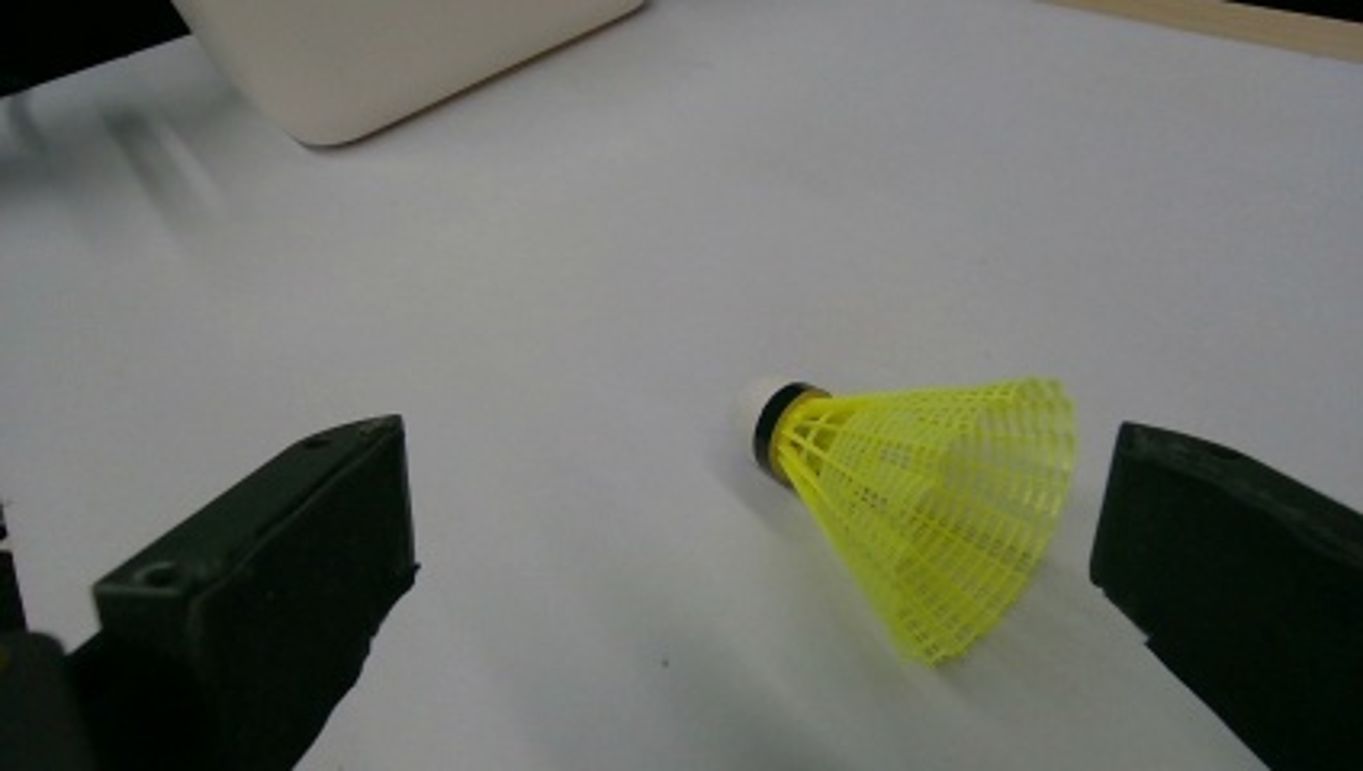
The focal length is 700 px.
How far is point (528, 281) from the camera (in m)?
0.269
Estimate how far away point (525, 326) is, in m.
0.252
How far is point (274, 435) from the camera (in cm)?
23.5
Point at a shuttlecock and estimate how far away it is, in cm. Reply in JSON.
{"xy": [917, 483], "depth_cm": 13.0}
